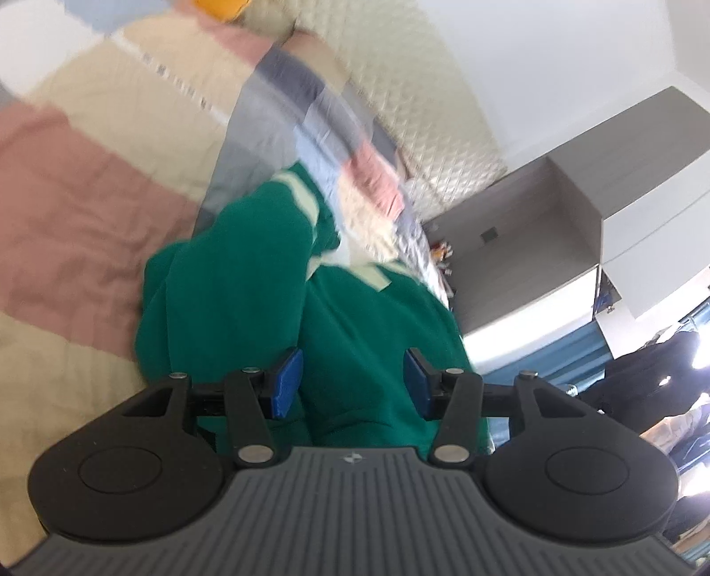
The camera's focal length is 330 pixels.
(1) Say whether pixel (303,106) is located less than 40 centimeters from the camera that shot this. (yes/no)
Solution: No
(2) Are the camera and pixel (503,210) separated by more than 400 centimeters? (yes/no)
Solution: No
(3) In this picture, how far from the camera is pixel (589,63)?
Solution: 100.7 centimeters
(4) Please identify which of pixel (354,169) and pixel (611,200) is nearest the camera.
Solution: Pixel (354,169)
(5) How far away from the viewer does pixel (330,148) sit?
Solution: 76.7 centimeters
